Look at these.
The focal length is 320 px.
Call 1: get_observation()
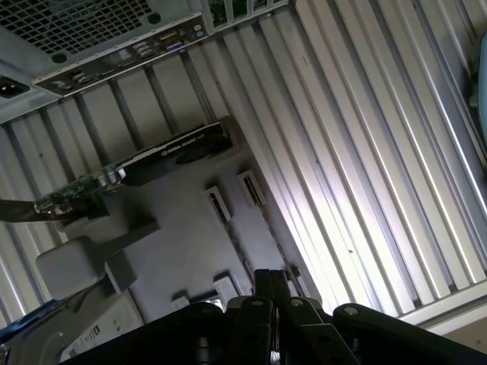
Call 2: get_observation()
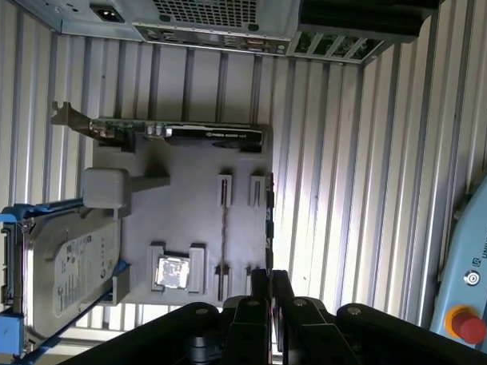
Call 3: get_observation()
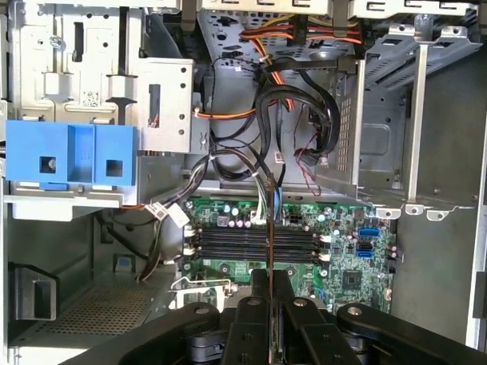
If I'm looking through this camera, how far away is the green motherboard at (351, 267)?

approx. 36.2 cm

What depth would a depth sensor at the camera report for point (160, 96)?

approx. 20.7 cm

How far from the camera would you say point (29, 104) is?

approx. 20.9 cm

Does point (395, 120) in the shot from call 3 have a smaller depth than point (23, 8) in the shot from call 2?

no

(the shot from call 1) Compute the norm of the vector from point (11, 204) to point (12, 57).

approx. 10.7 cm

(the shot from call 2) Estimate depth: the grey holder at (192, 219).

approx. 36.4 cm

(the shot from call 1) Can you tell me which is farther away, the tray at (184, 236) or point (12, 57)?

the tray at (184, 236)

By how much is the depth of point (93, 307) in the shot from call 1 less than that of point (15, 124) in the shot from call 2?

10.7 cm

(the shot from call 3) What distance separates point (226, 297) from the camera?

approx. 36.1 cm

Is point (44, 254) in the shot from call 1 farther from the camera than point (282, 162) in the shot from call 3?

no

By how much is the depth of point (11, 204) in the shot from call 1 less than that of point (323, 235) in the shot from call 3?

12.8 cm

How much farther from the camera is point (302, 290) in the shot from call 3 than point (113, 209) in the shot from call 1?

4.9 cm

